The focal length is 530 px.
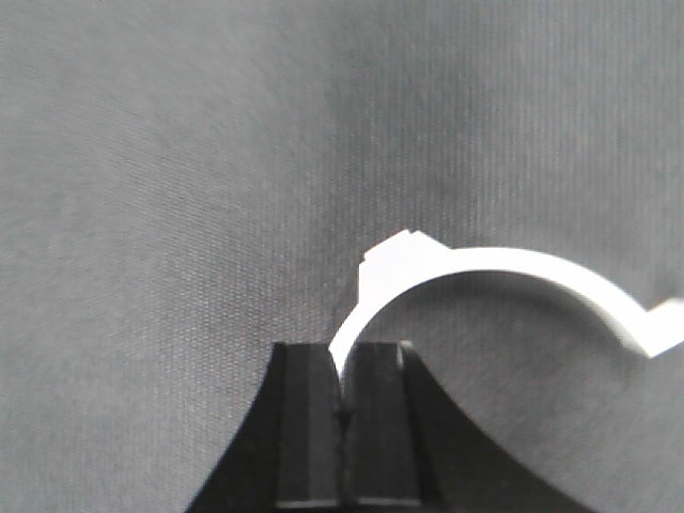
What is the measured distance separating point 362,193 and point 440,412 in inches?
4.60

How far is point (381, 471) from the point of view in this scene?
7.5 cm

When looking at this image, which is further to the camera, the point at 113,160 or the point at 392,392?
the point at 113,160

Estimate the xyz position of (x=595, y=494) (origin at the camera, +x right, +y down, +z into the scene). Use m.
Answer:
(0.086, 0.087, 0.184)

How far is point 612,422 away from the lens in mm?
184

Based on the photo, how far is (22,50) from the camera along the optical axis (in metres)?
0.208

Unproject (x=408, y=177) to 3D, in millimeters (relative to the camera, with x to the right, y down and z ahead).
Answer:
(23, -22, 191)

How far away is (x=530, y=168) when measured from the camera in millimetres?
186

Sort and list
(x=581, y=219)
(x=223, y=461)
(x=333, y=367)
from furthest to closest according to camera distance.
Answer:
(x=581, y=219)
(x=333, y=367)
(x=223, y=461)

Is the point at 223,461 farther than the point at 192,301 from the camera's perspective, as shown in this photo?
No

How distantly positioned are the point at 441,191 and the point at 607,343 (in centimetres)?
7.6

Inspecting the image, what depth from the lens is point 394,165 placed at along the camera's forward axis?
0.191 meters

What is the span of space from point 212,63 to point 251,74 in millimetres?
16

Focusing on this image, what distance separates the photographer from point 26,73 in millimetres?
207

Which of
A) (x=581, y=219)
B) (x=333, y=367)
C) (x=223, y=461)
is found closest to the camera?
(x=223, y=461)

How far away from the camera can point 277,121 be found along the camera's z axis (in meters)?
0.197

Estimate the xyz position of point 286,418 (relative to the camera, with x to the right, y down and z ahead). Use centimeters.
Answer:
(-0.9, 2.9, 8.6)

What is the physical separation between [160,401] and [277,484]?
0.147 m

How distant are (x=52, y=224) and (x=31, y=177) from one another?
2.0 cm

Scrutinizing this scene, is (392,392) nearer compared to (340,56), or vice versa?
(392,392)

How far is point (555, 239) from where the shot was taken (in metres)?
0.185

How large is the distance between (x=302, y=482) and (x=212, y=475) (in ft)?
0.040

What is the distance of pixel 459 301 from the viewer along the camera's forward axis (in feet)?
0.620
